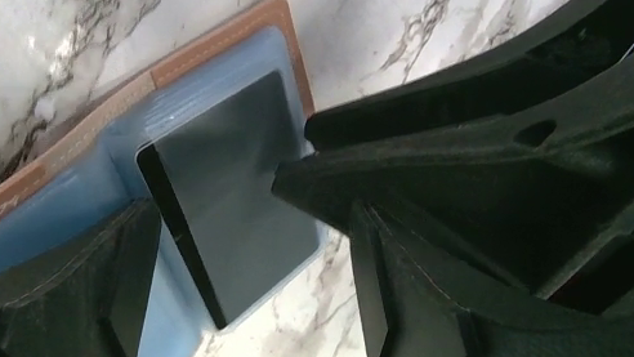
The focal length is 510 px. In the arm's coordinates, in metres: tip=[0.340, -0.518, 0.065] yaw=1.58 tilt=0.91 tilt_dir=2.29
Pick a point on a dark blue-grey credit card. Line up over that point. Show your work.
Dark blue-grey credit card: at (240, 187)
Spot straight below the gripper: (211, 191)
Error right in the picture ≈ 0.012 m
Error up in the picture ≈ -0.002 m
Picture right, in the arm's axes = (cos(yaw), sin(yaw)) = (cos(1.58), sin(1.58)) = (-0.009, 1.000)
Picture up, in the arm's axes = (-sin(yaw), cos(yaw)) = (-1.000, -0.009)
Move = error right × picture right + error up × picture up = 0.012 × (-0.009, 1.000) + (-0.002) × (-1.000, -0.009) = (0.002, 0.012) m
Goal = tip + move = (0.340, -0.518) + (0.002, 0.012) = (0.342, -0.506) m
Length of the move = √(0.002² + 0.012²) = 0.012 m
Lined up before the move (within 0.02 m)? 0.012 < 0.02, so yes
